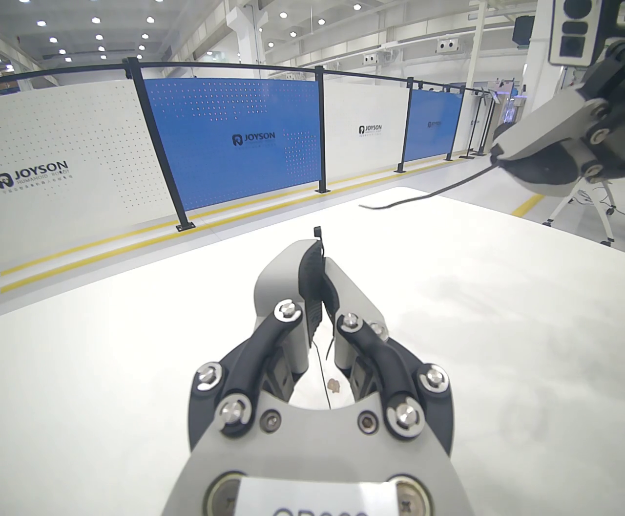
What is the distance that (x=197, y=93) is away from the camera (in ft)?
5.407

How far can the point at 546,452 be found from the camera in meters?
0.150

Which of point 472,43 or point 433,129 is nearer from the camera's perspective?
point 433,129

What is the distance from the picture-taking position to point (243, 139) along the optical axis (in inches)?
78.00

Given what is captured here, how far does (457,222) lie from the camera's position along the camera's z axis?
0.484 metres

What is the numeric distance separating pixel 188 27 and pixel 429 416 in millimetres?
6241

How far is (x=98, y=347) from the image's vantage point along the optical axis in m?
0.252

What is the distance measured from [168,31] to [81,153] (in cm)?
479.4

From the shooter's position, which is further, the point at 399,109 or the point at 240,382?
the point at 399,109

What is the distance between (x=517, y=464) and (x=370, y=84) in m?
3.107

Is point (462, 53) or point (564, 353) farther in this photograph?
point (462, 53)

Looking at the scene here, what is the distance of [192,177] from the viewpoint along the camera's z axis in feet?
6.132

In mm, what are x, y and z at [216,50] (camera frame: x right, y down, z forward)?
(-1979, -4038, 4297)

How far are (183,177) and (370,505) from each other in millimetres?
2197

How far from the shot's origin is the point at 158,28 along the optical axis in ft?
12.858

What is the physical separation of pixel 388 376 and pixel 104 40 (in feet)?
22.076

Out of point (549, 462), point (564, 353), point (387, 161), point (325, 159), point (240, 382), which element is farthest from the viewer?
point (387, 161)

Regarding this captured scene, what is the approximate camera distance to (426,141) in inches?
132.97

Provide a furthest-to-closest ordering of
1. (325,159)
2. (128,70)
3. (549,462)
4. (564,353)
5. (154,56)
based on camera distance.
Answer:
(154,56), (325,159), (128,70), (564,353), (549,462)

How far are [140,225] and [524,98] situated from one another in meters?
5.355

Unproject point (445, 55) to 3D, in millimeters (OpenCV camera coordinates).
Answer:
(2429, -3841, 4162)

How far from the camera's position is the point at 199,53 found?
438.3 cm

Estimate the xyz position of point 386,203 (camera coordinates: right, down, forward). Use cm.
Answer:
(18.0, -14.2, 60.3)
